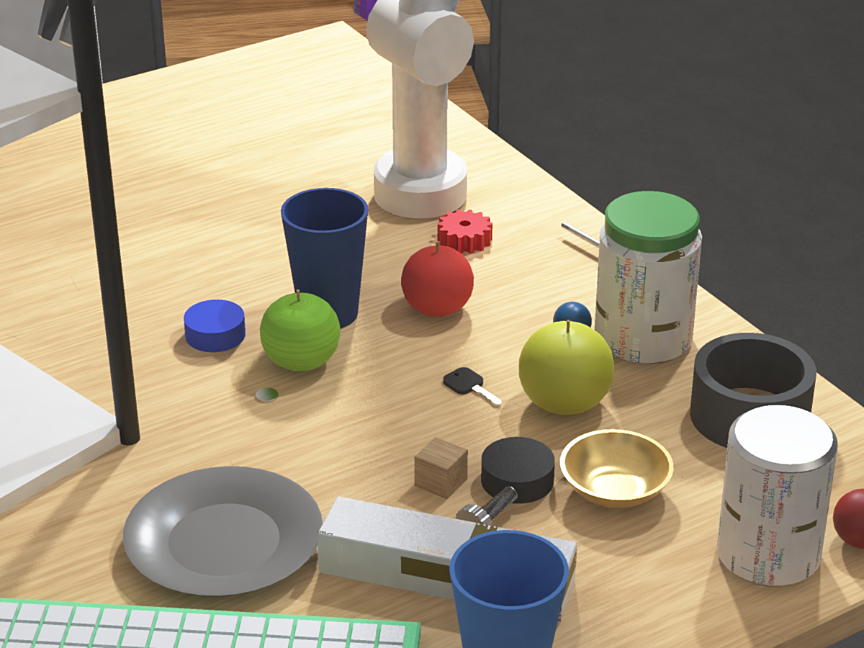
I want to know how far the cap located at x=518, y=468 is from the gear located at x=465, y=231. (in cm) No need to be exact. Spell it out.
Thirty-four centimetres
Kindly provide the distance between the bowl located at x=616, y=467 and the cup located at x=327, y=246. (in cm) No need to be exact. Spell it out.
Thirty centimetres
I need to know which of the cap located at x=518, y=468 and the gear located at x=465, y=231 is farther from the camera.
The gear
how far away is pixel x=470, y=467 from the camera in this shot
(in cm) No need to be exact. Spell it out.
One hundred forty-seven centimetres
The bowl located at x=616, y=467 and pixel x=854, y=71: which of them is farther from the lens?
Pixel x=854, y=71
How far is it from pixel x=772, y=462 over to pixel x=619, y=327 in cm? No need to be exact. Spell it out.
Twenty-nine centimetres
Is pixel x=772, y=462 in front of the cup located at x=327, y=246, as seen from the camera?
Yes
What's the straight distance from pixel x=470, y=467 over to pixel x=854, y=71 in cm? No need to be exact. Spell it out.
Two hundred thirty-seven centimetres
